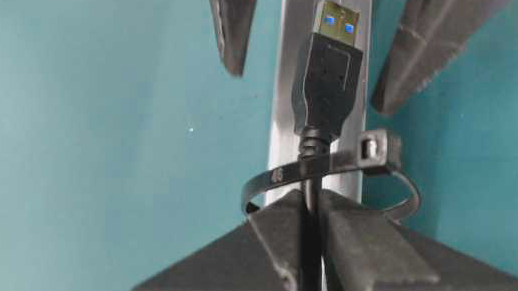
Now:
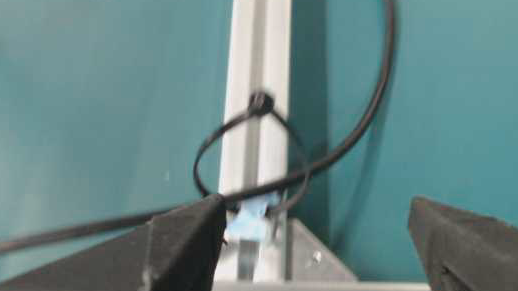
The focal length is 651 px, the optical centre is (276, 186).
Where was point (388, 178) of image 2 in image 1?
[489, 154]
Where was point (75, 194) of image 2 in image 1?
[65, 158]
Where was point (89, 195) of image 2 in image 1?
[84, 160]
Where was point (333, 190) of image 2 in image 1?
[414, 168]
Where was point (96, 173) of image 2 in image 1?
[92, 127]
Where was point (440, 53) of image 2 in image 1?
out of view
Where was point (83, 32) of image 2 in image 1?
out of view
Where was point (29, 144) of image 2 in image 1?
out of view
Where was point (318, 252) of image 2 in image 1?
hidden
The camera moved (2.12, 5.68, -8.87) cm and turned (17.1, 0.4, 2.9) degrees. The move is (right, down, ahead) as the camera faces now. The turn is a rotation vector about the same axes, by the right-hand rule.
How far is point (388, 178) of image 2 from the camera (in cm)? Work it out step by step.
Same point in image 1: (489, 154)
Lens distortion: small
Without the rotation = (489, 154) rotated by (-17.1, -0.4, -2.9) degrees = (493, 340)
Disparity in y = 340 - 178 = 162 px
Pixels from centre = 340 - 186 = 154 px
Depth = (focal length * move down - pixels from centre * move ahead) / disparity = (651 * 5.68 - 154 * (-8.87)) / 162 = (3697.68 - (-1365.98)) / 162 = 5063.66 / 162 = 31.3 cm
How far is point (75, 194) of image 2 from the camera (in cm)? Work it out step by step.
Same point in image 1: (65, 158)
Lens distortion: small
Without the rotation = (65, 158) rotated by (-17.1, -0.4, -2.9) degrees = (56, 368)
Disparity in y = 368 - 194 = 174 px
Pixels from centre = 368 - 186 = 182 px
Depth = (focal length * move down - pixels from centre * move ahead) / disparity = (651 * 5.68 - 182 * (-8.87)) / 174 = (3697.68 - (-1614.34)) / 174 = 5312.02 / 174 = 30.5 cm
